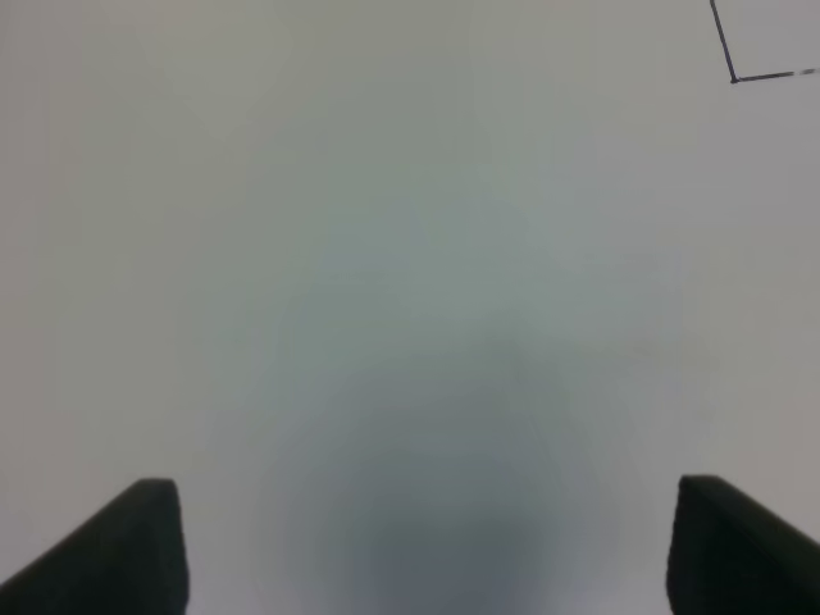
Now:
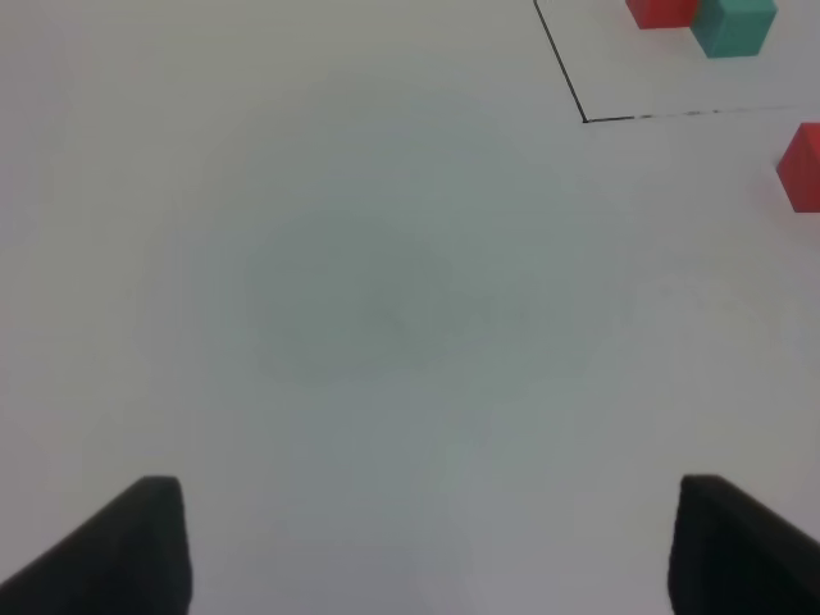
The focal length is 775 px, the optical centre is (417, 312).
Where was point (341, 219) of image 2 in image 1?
[458, 234]
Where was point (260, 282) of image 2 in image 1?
[380, 315]
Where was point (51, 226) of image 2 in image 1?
[173, 247]
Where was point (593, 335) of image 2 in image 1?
[726, 381]
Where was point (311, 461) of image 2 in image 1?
[439, 521]
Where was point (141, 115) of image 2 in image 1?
[245, 100]
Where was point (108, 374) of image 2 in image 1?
[245, 422]
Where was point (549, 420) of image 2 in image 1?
[672, 483]
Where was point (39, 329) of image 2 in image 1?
[177, 371]
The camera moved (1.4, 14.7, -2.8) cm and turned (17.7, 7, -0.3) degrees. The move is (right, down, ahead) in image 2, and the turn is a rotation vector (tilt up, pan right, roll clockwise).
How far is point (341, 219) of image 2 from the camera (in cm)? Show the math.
Match in image 1: (458, 234)
Lens distortion: small
Without the rotation = (458, 234) rotated by (-17.7, -7, 0.3) degrees = (362, 476)
Shift in y = 476 - 219 = 257 px
Pixels from centre = 476 - 312 = 164 px
Depth = (focal length × move down - pixels from centre × move ahead) / shift = (775 × 14.7 - 164 × (-2.8)) / 257 = (11392.5 - (-459.2)) / 257 = 11851.7 / 257 = 46.1 cm
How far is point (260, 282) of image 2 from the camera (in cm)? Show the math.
Match in image 1: (380, 315)
Lens distortion: small
Without the rotation = (380, 315) rotated by (-17.7, -7, 0.3) degrees = (278, 564)
Shift in y = 564 - 282 = 282 px
Pixels from centre = 564 - 312 = 252 px
Depth = (focal length × move down - pixels from centre × move ahead) / shift = (775 × 14.7 - 252 × (-2.8)) / 282 = (11392.5 - (-705.6)) / 282 = 12098.1 / 282 = 42.9 cm
